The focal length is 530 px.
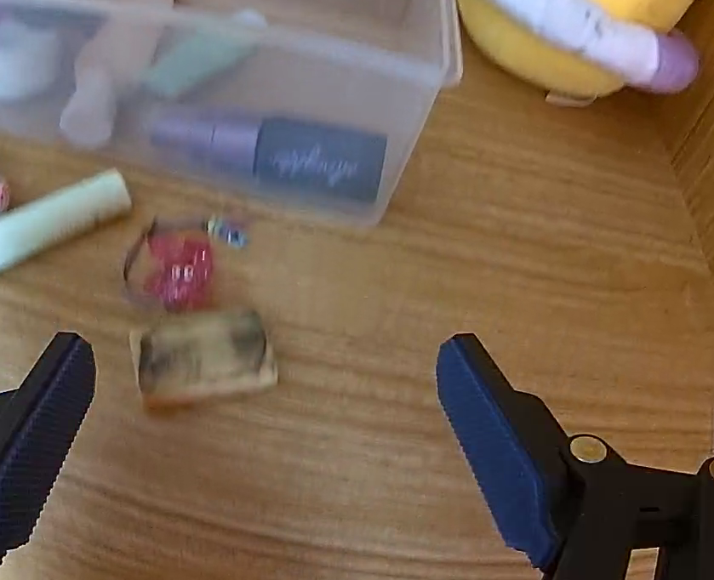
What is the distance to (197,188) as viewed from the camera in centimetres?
18.7

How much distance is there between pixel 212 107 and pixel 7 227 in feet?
0.263

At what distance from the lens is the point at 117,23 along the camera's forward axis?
0.126 meters

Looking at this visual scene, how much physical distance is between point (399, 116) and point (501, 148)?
4.24 inches

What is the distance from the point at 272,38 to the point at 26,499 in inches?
4.81

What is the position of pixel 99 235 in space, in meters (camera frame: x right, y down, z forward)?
(-0.089, -0.017, 0.167)

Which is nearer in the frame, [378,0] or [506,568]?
[506,568]

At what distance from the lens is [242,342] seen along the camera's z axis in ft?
0.484

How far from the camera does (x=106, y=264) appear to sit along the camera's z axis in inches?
6.40

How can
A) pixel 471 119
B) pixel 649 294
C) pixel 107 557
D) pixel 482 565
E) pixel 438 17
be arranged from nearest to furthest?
pixel 107 557
pixel 482 565
pixel 438 17
pixel 649 294
pixel 471 119

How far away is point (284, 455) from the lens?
0.144 metres

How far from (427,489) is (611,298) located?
113 millimetres

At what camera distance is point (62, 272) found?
0.156 m

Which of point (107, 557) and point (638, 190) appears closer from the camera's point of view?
point (107, 557)

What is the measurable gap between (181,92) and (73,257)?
0.222 ft

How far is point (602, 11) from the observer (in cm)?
17.9

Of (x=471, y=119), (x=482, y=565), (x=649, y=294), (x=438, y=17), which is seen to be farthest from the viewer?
(x=471, y=119)

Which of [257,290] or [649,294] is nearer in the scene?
[257,290]

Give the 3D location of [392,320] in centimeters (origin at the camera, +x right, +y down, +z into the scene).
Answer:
(1.2, 1.0, 17.6)

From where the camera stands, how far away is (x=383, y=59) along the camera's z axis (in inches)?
5.13

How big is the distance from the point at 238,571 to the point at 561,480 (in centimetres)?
9.0

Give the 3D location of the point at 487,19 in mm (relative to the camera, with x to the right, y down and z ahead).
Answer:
(67, -125, 223)

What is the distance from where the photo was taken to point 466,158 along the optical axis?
0.228 metres
